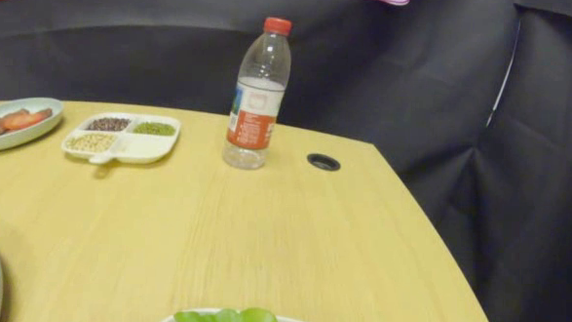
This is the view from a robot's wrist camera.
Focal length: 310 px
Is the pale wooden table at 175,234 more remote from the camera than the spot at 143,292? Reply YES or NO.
YES
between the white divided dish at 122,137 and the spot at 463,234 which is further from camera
The spot at 463,234
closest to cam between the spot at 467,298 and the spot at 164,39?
The spot at 467,298
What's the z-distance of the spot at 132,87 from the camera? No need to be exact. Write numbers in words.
Sixty-nine centimetres
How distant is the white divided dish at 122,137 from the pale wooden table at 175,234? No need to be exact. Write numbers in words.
Twenty-three centimetres
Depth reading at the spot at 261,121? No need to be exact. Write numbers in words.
Forty-two centimetres
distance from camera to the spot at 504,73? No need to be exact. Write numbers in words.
Seventy-one centimetres
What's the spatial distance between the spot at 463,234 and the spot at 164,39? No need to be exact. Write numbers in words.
Ninety-six centimetres
